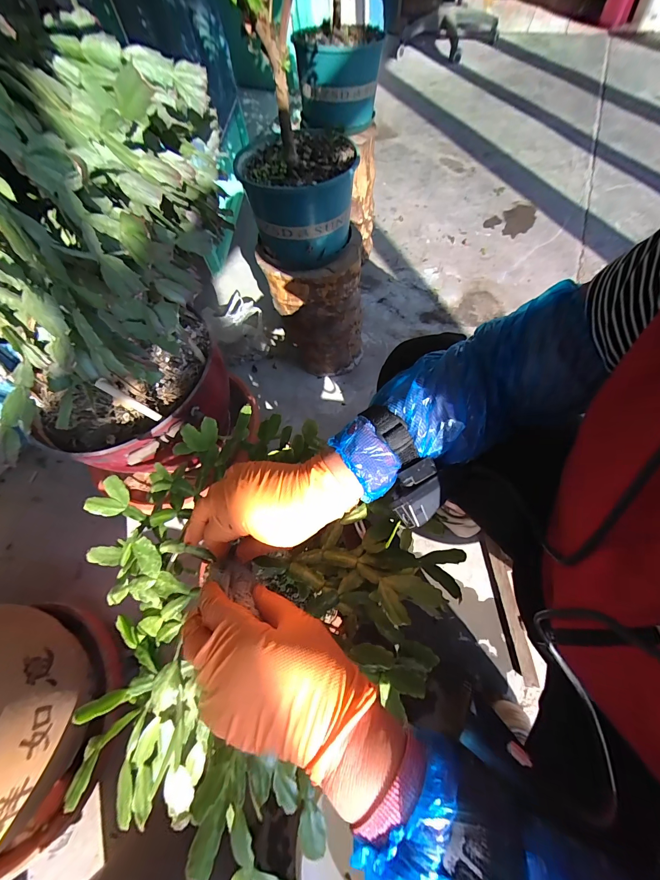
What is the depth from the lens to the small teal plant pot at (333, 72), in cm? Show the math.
Edges: (347, 25), (348, 135)
Physical size across the line of sight ≈ 24.6 cm
Size in the image = √((348 − 347)² + (135 − 25)²) = 110 px
Focal length ≈ 330 px
Depth = focal length × physical size / size in the image = 330 × 24.6 / 110 = 73.8 cm
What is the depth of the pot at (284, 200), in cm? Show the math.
Edges: (302, 128), (301, 271)
Physical size across the line of sight ≈ 26.2 cm
Size in the image = √((302 − 301)² + (271 − 128)²) = 143 px
Depth = focal length × physical size / size in the image = 330 × 26.2 / 143 = 60.5 cm
